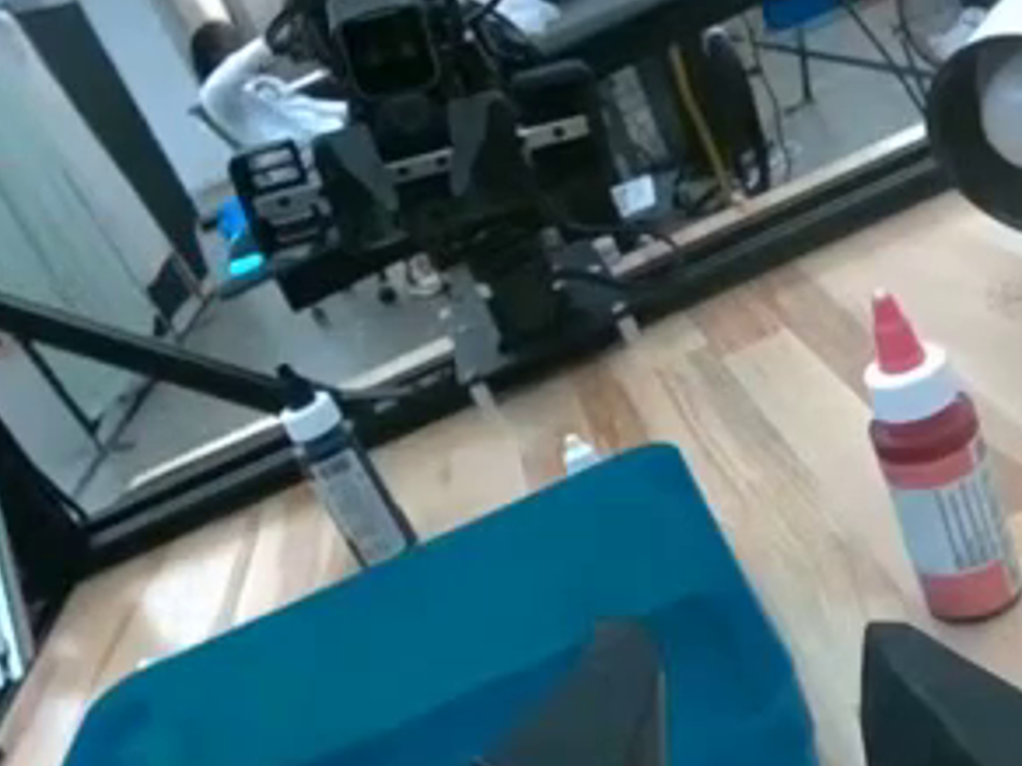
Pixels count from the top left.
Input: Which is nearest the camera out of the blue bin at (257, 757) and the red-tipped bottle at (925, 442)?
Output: the red-tipped bottle
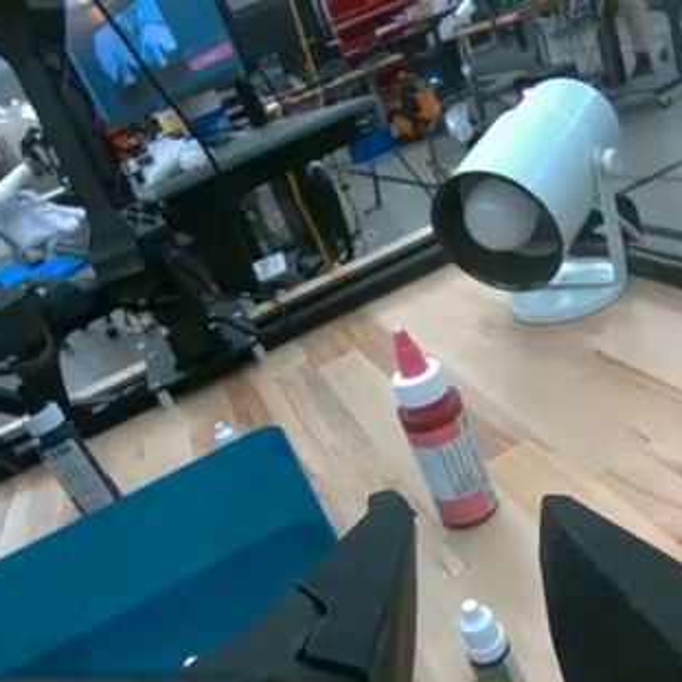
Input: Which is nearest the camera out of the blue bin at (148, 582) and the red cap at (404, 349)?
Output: the red cap
